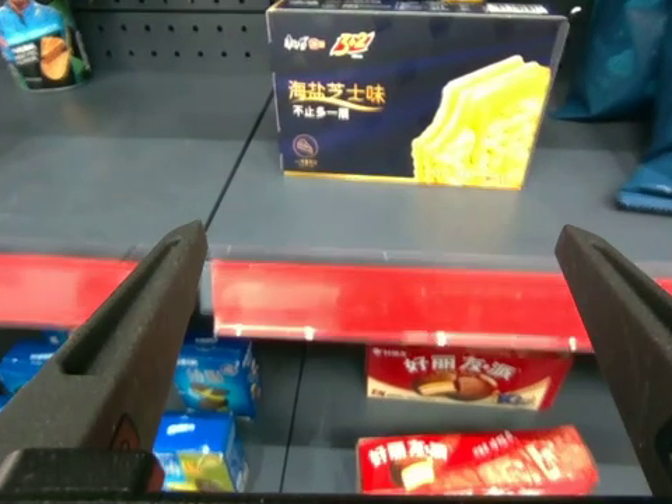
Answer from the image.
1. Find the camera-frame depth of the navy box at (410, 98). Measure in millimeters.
303
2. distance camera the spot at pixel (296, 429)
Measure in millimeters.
625
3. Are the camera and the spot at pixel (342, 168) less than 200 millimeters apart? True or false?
false
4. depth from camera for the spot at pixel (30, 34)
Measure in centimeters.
42
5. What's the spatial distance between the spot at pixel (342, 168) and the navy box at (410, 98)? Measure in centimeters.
7
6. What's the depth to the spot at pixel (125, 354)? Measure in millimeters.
80
